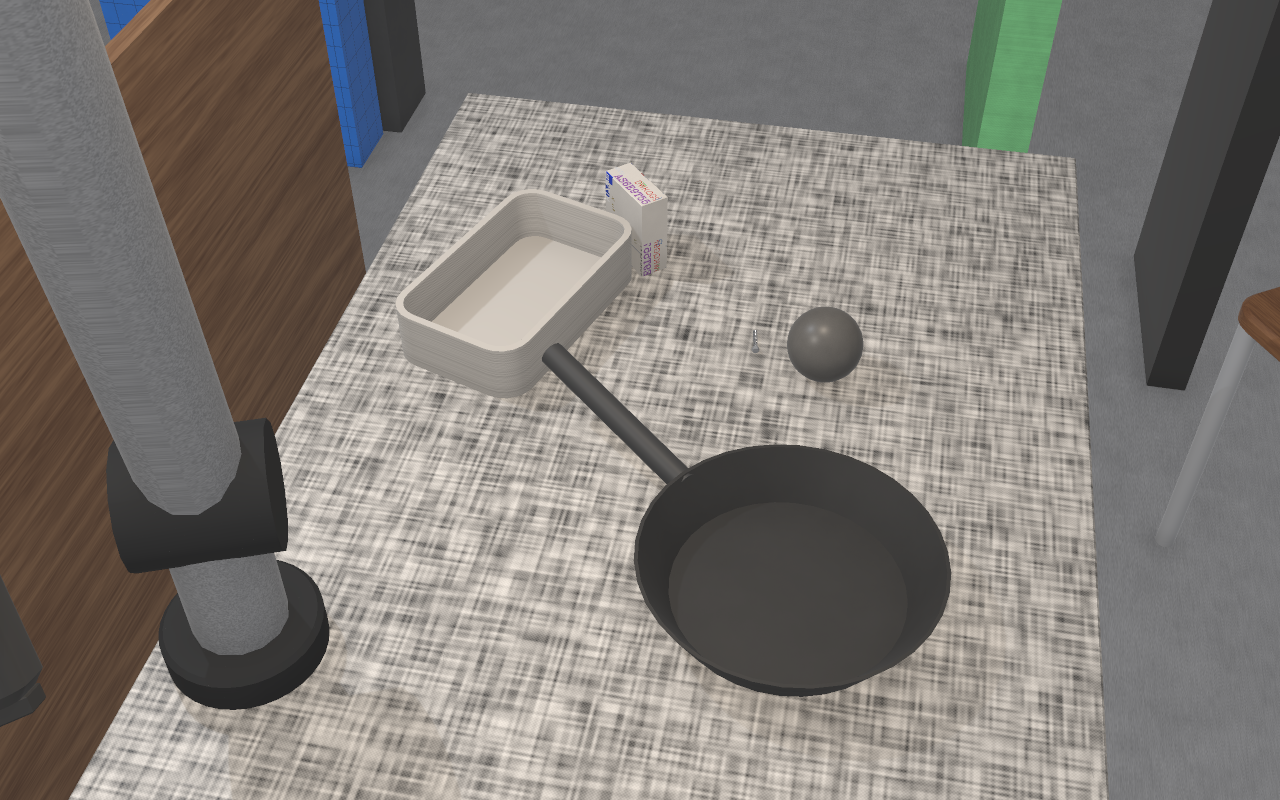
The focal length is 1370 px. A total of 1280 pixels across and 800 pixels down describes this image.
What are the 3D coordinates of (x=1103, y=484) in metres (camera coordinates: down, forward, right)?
(0.135, 2.181, 0.741)

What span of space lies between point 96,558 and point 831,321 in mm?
711

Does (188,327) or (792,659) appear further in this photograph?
(792,659)

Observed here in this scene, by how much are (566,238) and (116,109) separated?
758 millimetres

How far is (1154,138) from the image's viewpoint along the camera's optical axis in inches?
114.90

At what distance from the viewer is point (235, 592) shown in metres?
0.941

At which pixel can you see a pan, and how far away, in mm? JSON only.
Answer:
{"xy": [779, 557], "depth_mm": 1090}

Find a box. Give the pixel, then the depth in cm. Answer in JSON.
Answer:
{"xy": [640, 215], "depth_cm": 131.0}

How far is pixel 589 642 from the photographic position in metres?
1.035

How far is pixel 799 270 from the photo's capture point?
1.367 meters

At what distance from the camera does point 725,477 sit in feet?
3.674

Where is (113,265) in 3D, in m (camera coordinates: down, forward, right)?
(-0.069, 0.696, -0.268)

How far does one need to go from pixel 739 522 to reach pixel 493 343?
31.4 cm

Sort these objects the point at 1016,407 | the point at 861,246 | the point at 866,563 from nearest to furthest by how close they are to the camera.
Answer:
1. the point at 866,563
2. the point at 1016,407
3. the point at 861,246

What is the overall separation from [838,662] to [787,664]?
0.038m

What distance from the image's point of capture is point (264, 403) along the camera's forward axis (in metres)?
1.591

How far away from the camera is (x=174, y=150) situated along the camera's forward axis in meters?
1.308

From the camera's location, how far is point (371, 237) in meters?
2.662

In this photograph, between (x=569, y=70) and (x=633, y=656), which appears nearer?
(x=633, y=656)
